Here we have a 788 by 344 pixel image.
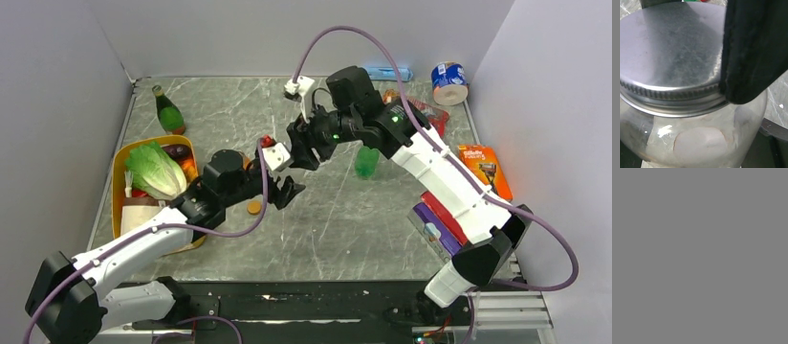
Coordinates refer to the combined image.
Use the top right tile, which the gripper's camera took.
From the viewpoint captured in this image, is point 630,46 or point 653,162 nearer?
point 630,46

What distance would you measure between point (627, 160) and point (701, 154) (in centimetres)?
5.5

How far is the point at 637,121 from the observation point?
66mm

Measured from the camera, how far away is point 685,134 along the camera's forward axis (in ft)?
0.214

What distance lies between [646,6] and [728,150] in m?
0.074

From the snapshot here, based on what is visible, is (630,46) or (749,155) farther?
(749,155)

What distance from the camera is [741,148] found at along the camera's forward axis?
0.261 feet

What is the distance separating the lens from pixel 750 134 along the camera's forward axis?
78mm

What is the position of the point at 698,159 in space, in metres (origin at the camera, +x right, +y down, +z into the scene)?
(-0.003, 0.032, 0.069)

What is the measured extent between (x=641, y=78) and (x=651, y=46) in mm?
13

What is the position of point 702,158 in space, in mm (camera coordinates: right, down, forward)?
(-1, 32, 70)

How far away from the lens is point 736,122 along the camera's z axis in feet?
0.226

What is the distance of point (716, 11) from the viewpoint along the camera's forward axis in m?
0.068

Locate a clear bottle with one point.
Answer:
[692,141]

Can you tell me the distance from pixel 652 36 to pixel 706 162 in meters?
0.058

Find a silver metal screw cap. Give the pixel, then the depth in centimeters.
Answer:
[663,54], 5.3 centimeters

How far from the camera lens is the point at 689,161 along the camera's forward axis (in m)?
0.069

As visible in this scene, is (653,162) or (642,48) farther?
(653,162)

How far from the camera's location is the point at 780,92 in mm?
364
